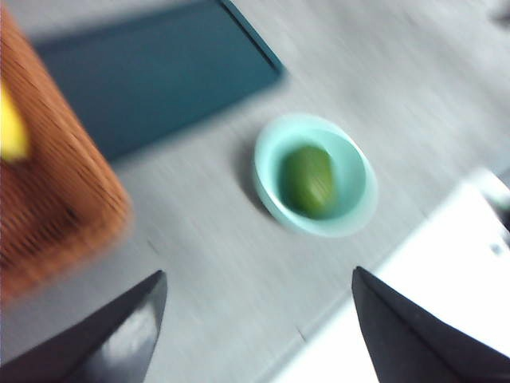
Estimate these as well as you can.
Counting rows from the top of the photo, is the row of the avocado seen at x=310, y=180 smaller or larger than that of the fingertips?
The row number is smaller for the avocado seen at x=310, y=180.
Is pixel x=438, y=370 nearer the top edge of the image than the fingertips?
No.
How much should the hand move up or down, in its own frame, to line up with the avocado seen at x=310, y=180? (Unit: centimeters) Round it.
Move 4 cm down.
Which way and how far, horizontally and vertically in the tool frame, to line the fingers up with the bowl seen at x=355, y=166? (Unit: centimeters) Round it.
Move the gripper 10 cm to the right and 4 cm down.
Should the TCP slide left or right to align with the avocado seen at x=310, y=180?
Right!
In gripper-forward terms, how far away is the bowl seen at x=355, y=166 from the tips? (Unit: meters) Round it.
Approximately 0.26 m.
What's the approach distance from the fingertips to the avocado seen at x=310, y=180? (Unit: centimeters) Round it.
23 cm more.
